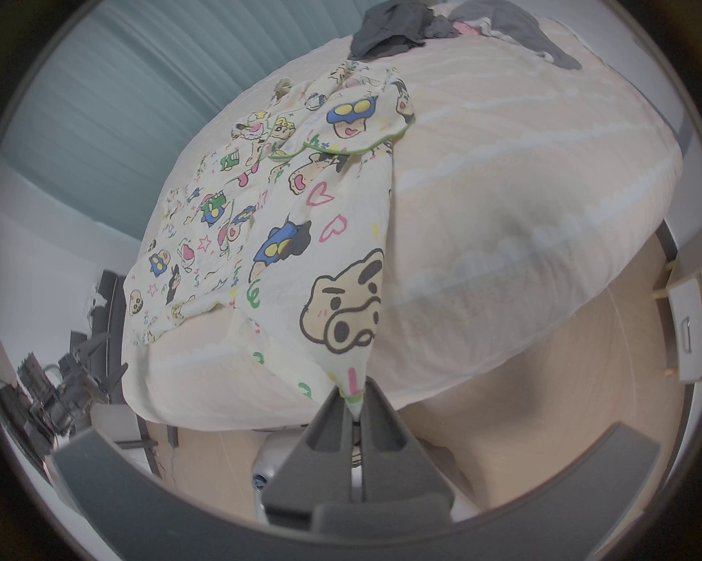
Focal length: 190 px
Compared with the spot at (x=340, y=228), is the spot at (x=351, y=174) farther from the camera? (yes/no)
yes
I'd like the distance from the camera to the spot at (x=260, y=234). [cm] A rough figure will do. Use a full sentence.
The spot at (x=260, y=234) appears at a camera distance of 14 cm.
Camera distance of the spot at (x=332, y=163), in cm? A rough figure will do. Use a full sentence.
Relative to the camera, the spot at (x=332, y=163) sits at a depth of 14 cm.
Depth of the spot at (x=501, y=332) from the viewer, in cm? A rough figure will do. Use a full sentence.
In camera coordinates, the spot at (x=501, y=332) has a depth of 10 cm.
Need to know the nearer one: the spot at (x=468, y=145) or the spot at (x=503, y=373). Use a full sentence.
In the depth comparison of the spot at (x=468, y=145) and the spot at (x=503, y=373), the closer one is the spot at (x=468, y=145).
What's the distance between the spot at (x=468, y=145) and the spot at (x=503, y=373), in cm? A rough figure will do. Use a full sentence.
A string stretched from the spot at (x=468, y=145) to the spot at (x=503, y=373) would measure 55 cm.
